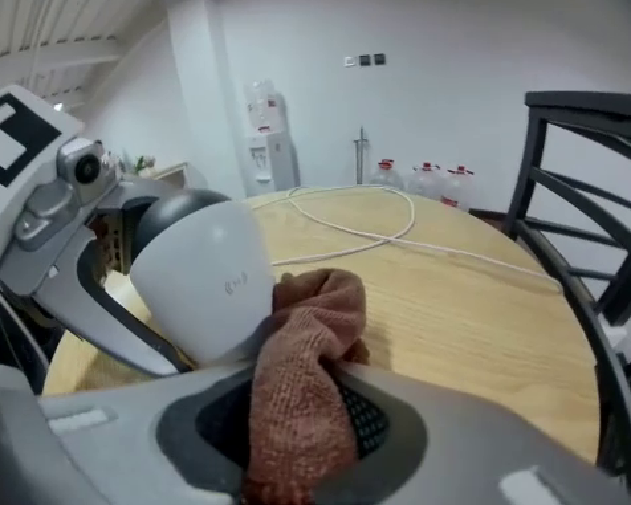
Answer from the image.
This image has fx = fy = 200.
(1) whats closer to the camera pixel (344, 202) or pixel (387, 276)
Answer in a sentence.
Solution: That would be pixel (387, 276).
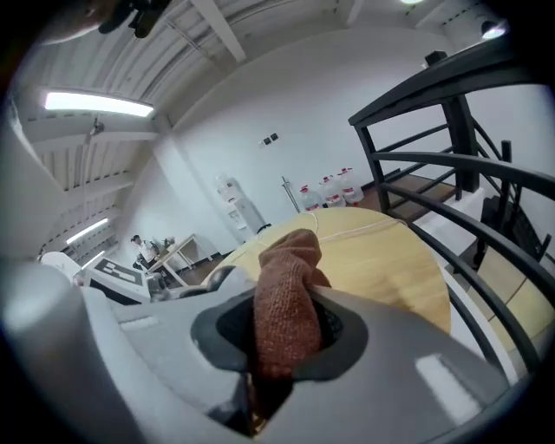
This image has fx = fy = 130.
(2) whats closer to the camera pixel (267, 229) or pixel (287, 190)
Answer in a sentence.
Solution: That would be pixel (267, 229).
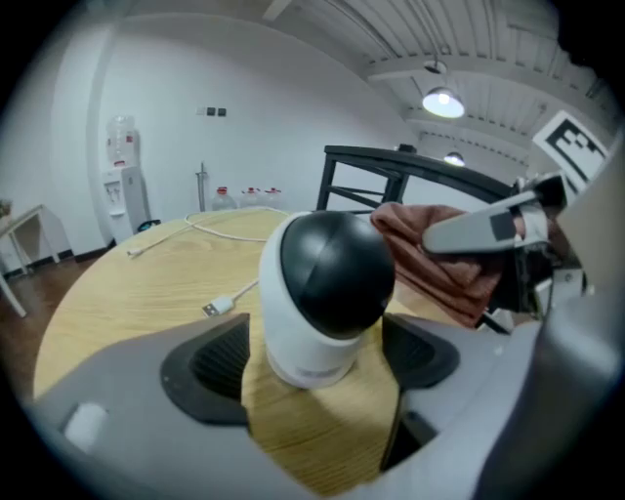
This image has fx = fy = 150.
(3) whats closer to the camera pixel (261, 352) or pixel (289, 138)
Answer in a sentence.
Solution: That would be pixel (261, 352).
